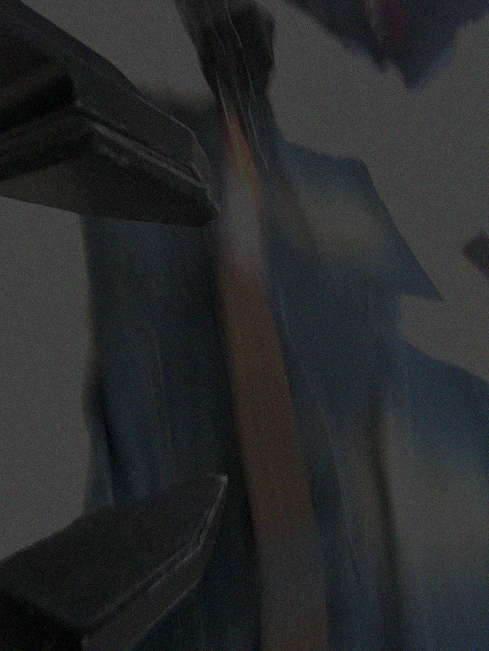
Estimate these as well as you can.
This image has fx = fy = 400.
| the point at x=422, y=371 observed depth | 30.7 centimetres |
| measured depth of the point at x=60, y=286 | 20.9 centimetres |
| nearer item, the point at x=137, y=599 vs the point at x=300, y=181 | The point at x=137, y=599 |
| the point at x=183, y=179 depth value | 7.3 centimetres |
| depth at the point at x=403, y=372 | 29.4 centimetres |
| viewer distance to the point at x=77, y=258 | 22.2 centimetres |
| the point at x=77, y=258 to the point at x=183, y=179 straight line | 17.1 centimetres |
